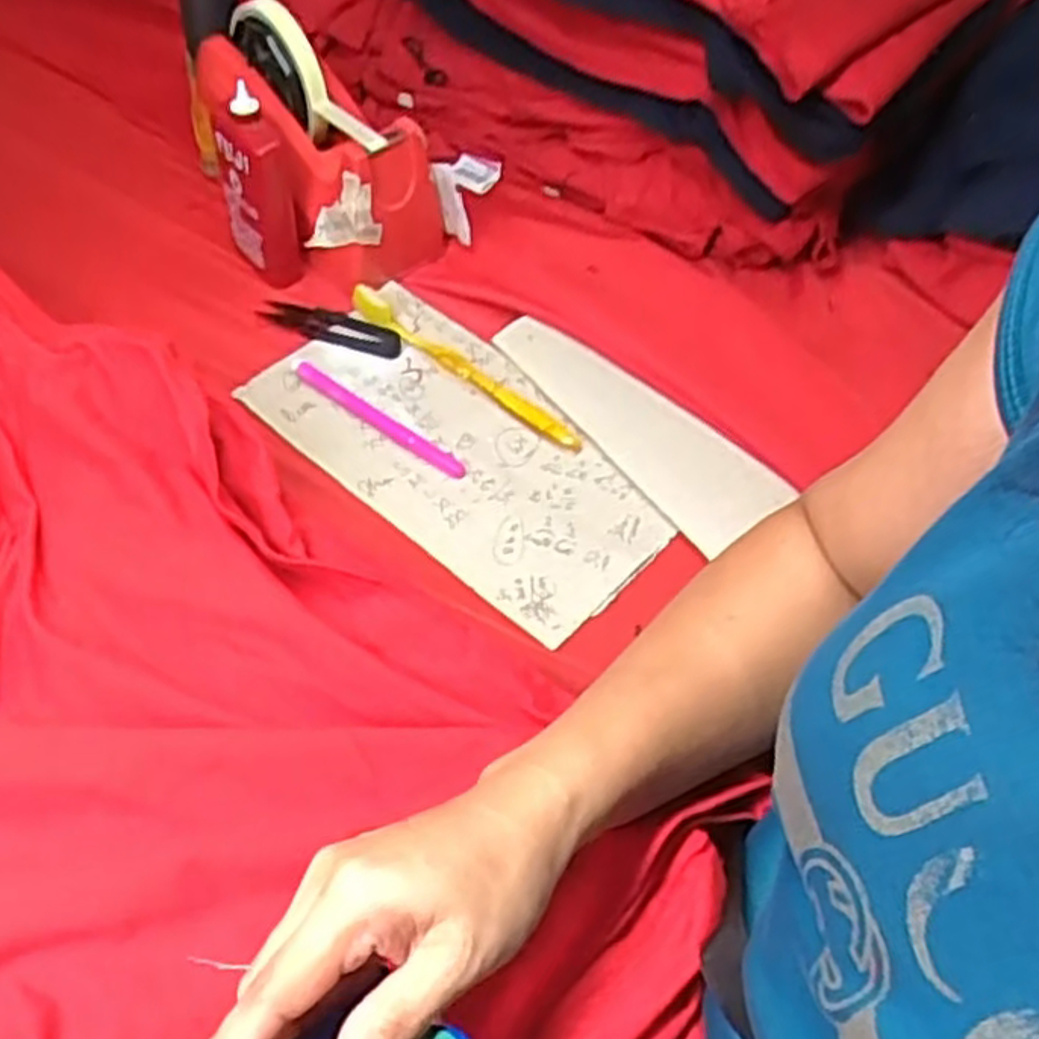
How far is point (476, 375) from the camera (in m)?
0.59
